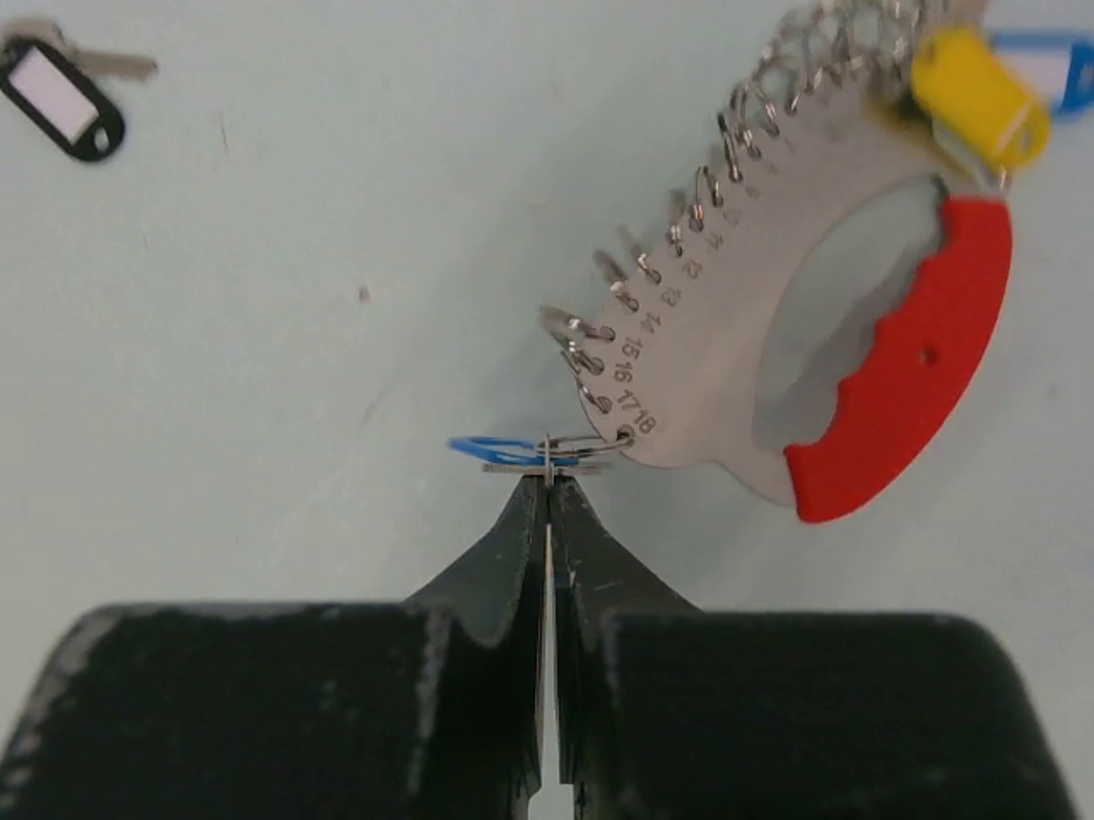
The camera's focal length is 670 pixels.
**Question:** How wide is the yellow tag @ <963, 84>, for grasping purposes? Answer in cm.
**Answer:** 2

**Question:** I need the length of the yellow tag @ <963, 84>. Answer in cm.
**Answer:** 5

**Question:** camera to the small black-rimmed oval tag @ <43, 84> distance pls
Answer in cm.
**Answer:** 21

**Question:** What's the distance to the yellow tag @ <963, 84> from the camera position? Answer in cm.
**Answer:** 18

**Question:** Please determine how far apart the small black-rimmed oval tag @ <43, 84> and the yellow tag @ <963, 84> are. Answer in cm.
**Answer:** 28

